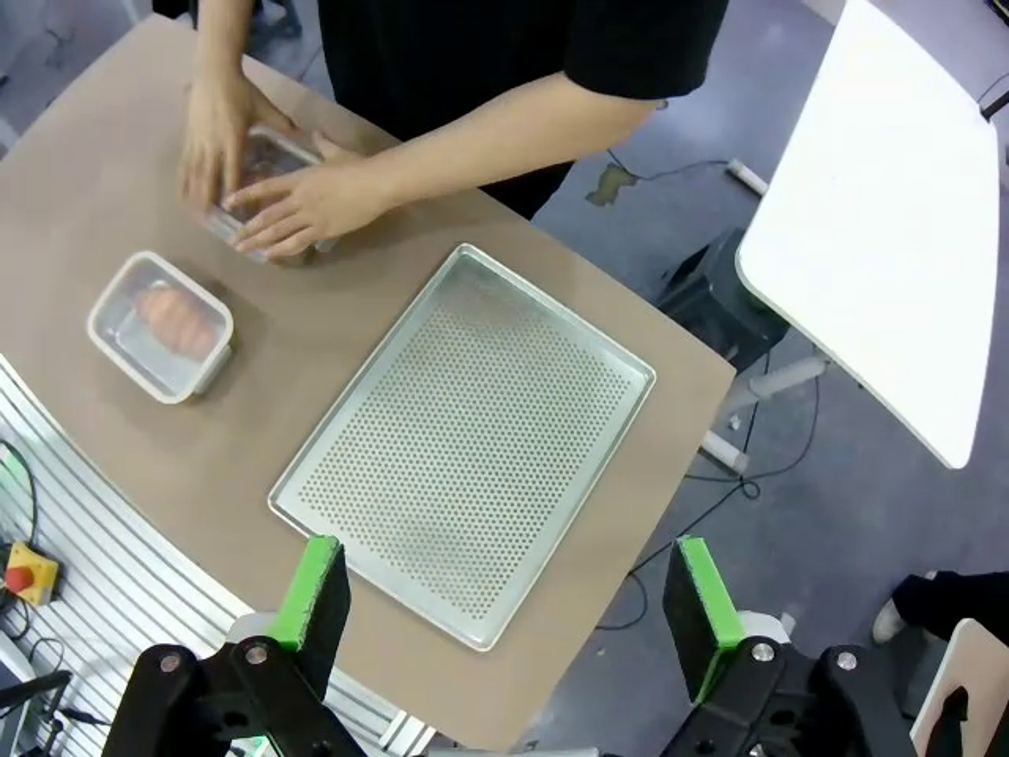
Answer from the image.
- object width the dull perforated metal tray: 307 millimeters
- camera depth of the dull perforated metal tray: 662 millimeters
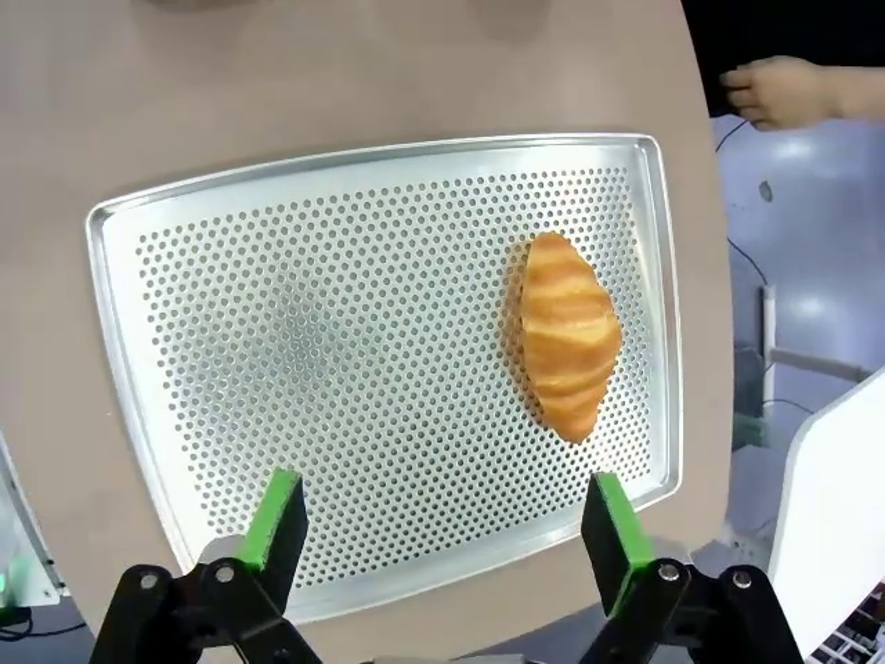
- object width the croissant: 66 millimeters
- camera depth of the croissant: 303 millimeters
